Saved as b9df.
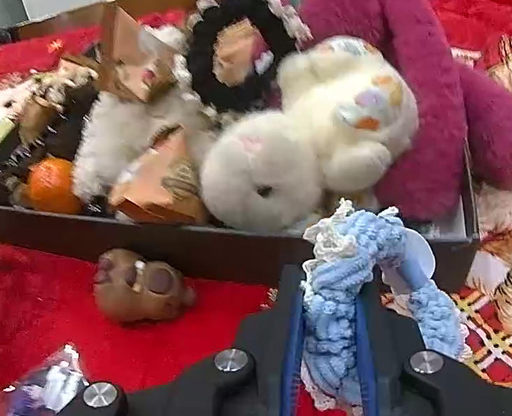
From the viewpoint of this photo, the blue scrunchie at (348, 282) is 0.11 metres away.
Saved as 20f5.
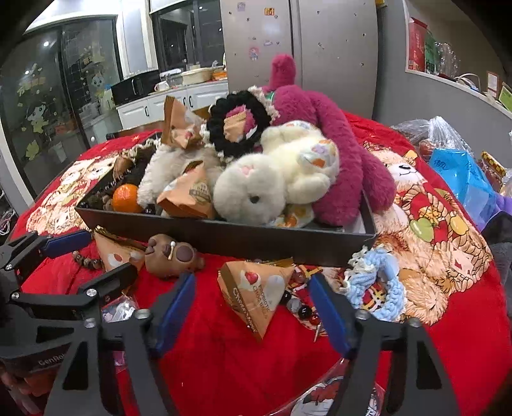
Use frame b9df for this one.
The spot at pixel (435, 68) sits 0.18 metres from the camera.
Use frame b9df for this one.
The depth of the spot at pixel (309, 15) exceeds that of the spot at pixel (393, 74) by 0.04 metres.
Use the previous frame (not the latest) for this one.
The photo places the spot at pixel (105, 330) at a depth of 0.20 metres.
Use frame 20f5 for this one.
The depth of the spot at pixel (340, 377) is 0.08 metres.
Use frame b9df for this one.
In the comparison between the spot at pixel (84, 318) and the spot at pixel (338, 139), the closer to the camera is the spot at pixel (338, 139).
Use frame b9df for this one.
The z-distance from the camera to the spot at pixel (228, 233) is 0.18 metres.
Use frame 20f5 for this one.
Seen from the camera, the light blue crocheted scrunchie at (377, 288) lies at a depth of 0.13 metres.
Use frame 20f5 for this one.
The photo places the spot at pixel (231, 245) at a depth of 0.14 metres.
